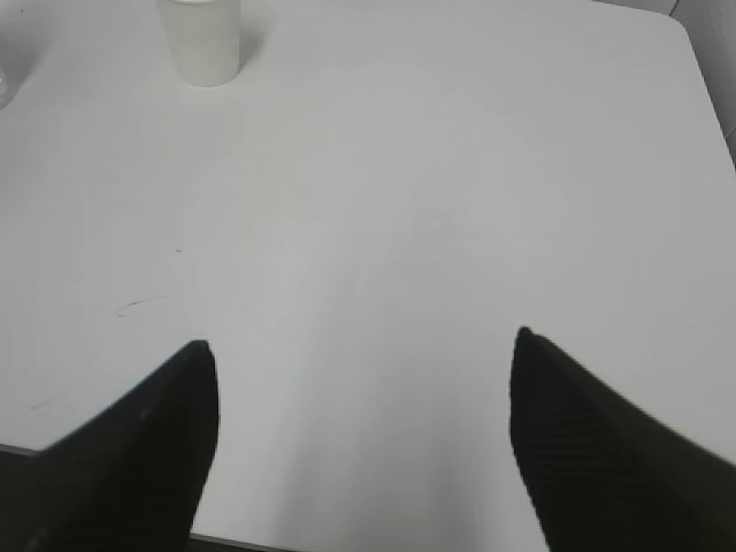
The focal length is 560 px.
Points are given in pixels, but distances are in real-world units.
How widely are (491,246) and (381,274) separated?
0.294 feet

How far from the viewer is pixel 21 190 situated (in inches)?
15.86

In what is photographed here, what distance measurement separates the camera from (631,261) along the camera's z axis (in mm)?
430

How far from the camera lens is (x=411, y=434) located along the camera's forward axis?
0.333 meters

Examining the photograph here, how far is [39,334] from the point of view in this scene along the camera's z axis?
343mm

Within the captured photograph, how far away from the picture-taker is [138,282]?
0.371 metres

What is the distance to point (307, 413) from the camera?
13.12 inches

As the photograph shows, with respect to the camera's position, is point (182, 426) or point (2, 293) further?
point (2, 293)

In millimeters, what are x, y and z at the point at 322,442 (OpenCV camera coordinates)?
(-28, 107, 324)

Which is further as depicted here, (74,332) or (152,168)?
(152,168)

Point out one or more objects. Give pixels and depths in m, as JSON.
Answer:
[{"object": "cup", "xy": [201, 40], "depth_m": 0.448}]

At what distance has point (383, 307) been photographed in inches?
14.99

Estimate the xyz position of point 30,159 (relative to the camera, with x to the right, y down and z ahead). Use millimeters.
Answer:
(-251, -71, 421)

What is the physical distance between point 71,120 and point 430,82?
309 mm

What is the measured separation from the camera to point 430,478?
31.9 cm

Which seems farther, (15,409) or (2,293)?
(2,293)

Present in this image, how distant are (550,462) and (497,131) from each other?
17.06 inches

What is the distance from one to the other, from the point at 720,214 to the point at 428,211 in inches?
9.74
